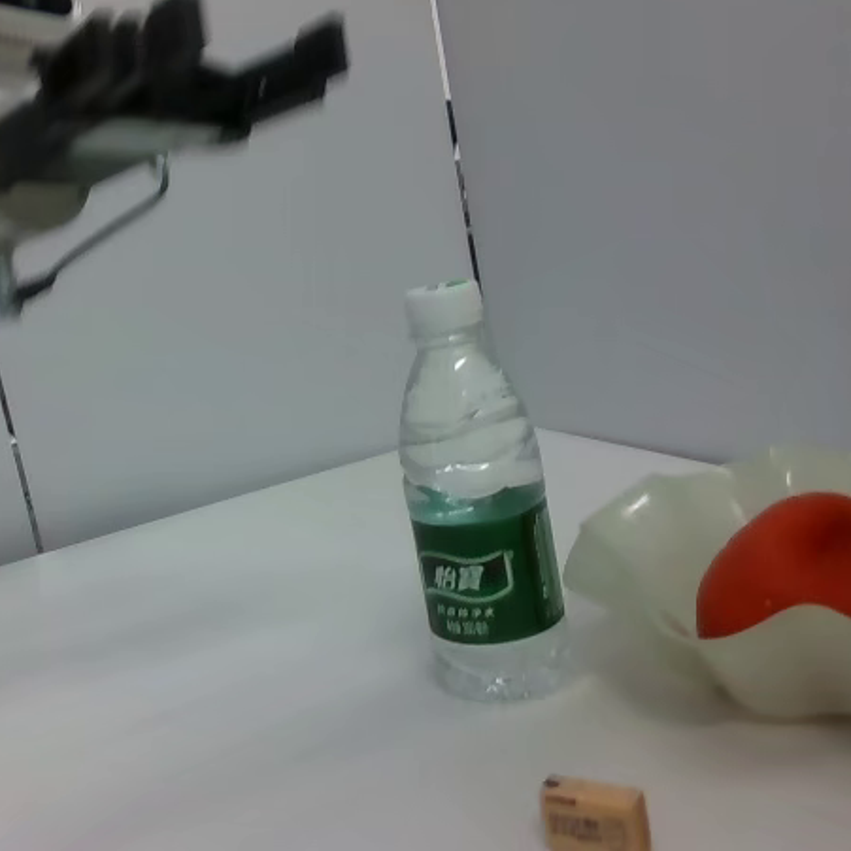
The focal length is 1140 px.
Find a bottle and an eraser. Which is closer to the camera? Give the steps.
Bottle: pixel (487, 510), depth ≈ 47.5 cm
Eraser: pixel (593, 814), depth ≈ 36.9 cm
Depths: 36.9 < 47.5
Answer: eraser
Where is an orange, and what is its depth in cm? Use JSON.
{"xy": [791, 578], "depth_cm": 43.3}
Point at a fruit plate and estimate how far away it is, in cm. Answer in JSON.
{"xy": [631, 548], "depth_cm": 53.6}
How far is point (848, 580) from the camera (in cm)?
43.6
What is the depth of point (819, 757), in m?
0.408
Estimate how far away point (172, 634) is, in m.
0.649
